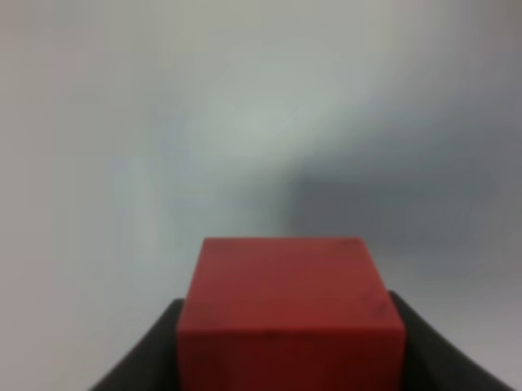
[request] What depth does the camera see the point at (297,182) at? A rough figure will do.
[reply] 18 cm
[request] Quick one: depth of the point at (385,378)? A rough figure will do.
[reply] 10 cm
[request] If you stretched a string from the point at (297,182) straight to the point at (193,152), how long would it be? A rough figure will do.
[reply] 4 cm
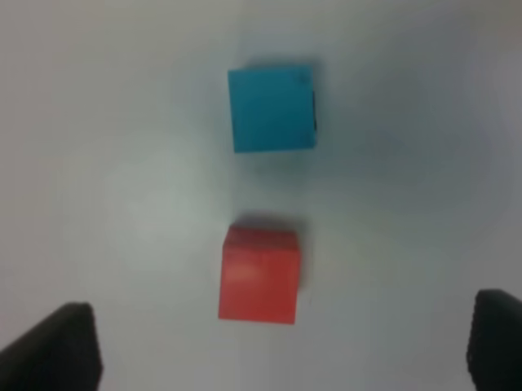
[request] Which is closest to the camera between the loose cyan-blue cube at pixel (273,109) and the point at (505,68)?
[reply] the loose cyan-blue cube at pixel (273,109)
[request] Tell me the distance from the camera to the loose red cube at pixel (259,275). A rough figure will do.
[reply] 25 cm
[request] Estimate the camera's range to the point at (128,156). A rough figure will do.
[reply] 28 cm
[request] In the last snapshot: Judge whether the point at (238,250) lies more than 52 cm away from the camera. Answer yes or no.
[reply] no
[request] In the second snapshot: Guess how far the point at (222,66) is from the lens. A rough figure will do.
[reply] 28 cm
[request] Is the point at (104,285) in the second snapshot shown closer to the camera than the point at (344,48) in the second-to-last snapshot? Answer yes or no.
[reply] no
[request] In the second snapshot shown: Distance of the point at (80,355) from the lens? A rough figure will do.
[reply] 11 cm
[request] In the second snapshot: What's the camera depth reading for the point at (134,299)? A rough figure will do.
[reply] 29 cm
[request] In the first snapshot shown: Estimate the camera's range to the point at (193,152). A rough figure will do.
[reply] 18 cm
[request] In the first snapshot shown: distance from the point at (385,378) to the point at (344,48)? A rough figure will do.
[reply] 11 cm
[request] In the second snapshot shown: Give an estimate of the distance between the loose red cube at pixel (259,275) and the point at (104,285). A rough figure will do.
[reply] 10 cm
